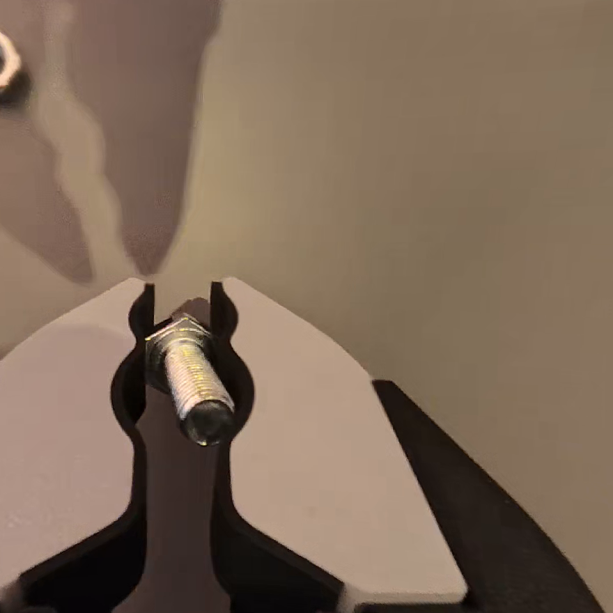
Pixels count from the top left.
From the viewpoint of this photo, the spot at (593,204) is 0.207 m away.
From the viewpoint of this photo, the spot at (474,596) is 0.069 m away.
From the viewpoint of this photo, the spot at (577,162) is 0.204 m away.
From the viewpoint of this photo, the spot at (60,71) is 0.148 m away.
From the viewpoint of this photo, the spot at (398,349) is 0.185 m away.
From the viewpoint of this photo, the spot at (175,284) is 0.161 m away.
